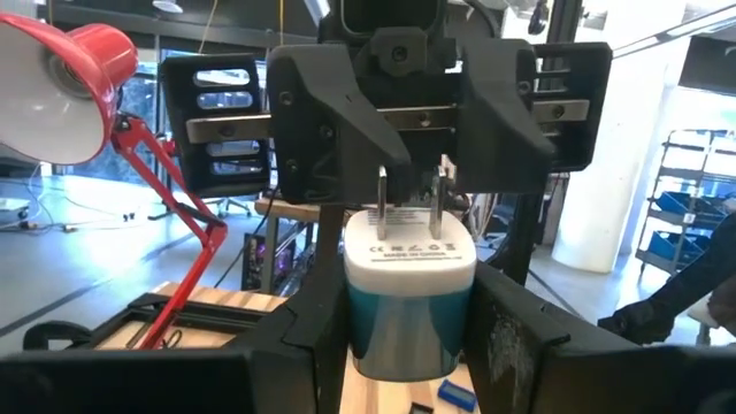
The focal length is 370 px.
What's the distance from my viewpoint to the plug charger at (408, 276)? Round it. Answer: 8cm
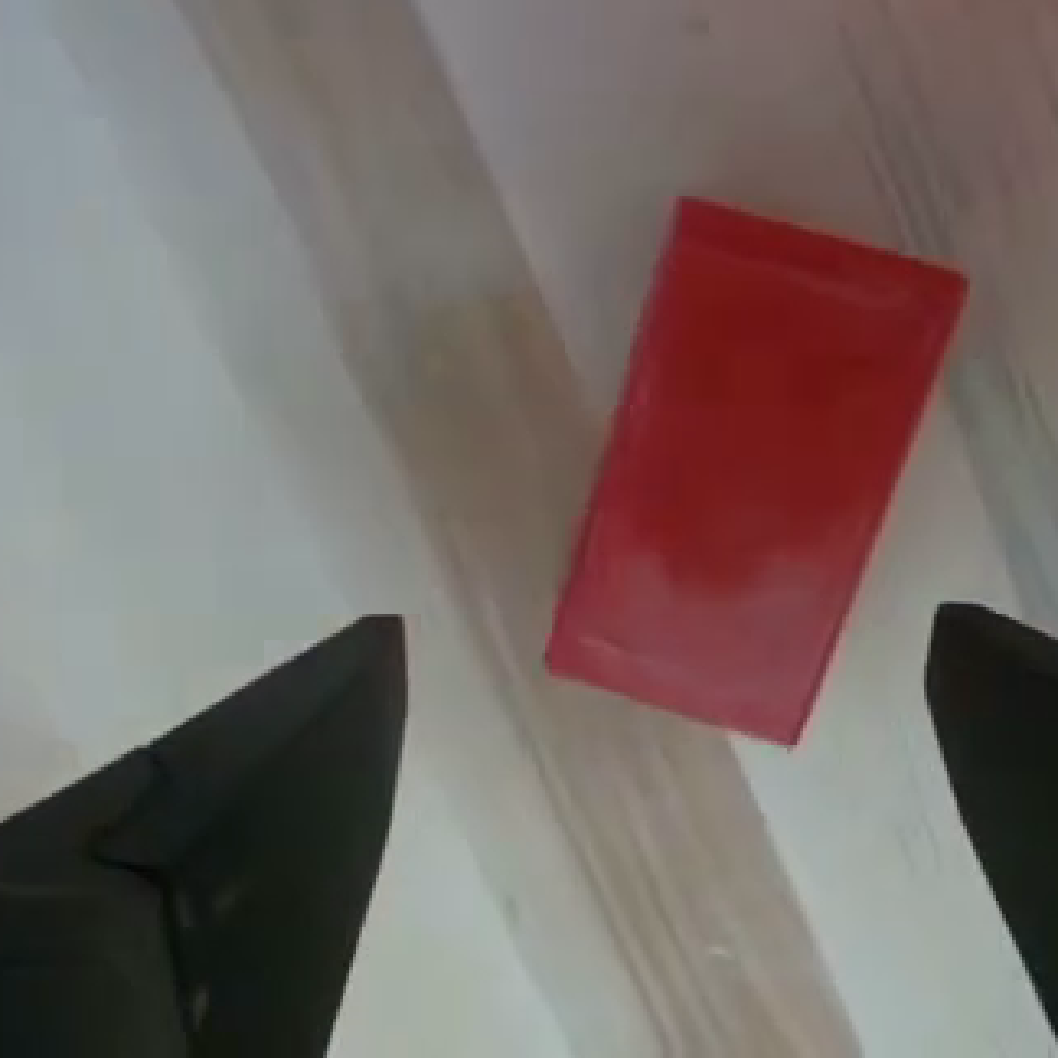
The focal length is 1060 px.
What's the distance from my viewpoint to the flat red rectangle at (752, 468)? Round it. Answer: 12cm
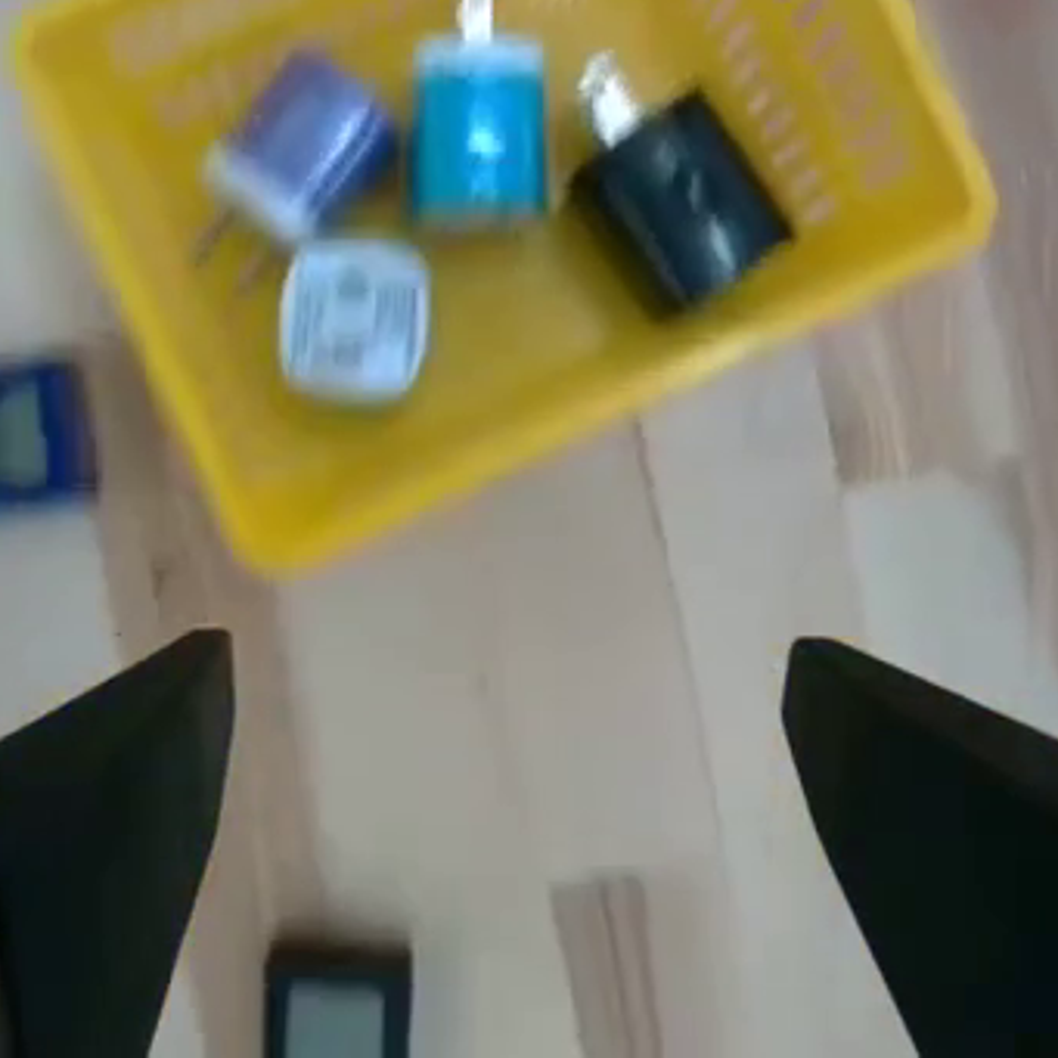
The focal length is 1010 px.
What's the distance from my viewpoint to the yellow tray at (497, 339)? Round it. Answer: 24cm
